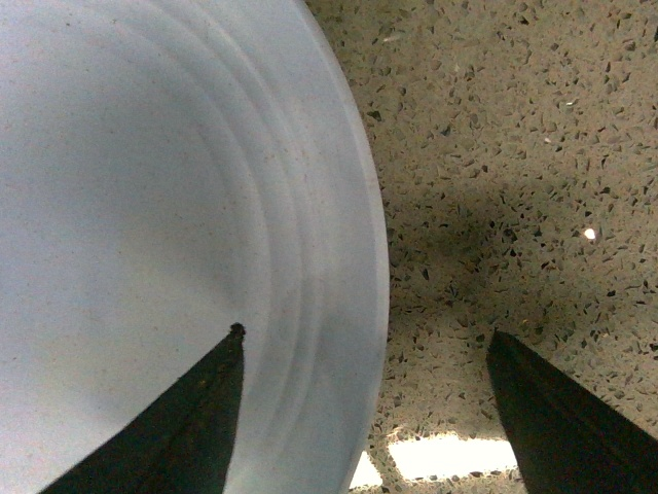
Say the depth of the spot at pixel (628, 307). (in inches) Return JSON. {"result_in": 4.2}
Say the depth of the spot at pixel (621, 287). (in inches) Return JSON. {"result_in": 4.2}
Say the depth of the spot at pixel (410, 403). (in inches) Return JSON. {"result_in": 4.4}
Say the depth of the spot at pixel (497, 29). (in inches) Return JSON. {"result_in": 4.2}
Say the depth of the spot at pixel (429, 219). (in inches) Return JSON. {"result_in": 4.4}
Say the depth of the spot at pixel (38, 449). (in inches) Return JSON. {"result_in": 4.5}
